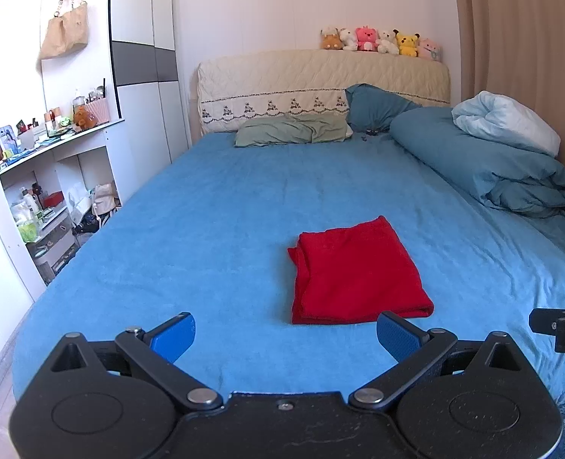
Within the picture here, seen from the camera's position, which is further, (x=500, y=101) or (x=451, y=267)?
(x=500, y=101)

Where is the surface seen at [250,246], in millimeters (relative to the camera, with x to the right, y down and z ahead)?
(-70, 36, 608)

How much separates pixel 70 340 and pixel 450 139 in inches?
43.70

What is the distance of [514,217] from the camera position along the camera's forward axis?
0.63m

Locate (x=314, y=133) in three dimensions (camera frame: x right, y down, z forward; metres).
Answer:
(0.170, -0.523, 1.462)

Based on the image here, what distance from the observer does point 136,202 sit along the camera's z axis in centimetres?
87.4

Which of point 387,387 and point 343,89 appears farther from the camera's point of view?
point 343,89

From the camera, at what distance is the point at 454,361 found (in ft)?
0.24

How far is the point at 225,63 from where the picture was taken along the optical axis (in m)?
1.69

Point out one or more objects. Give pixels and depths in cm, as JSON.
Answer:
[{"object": "pale blue pillow", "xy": [508, 121], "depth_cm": 63.6}, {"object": "blue bedsheet", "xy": [220, 223], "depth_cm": 71.5}, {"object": "heaped teal duvet", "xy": [489, 170], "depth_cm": 66.0}, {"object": "headboard", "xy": [322, 83], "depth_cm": 169.3}, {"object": "red garment", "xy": [358, 274], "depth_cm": 45.9}]

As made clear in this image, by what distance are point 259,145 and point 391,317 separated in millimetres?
1466

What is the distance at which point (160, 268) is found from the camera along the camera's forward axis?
554mm

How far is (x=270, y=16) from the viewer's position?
5.225 ft

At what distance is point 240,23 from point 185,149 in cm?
104.6

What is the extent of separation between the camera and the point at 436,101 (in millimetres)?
1660

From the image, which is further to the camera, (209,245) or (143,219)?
(143,219)

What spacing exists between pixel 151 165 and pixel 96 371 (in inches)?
62.45

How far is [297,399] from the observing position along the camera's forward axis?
6.0 centimetres
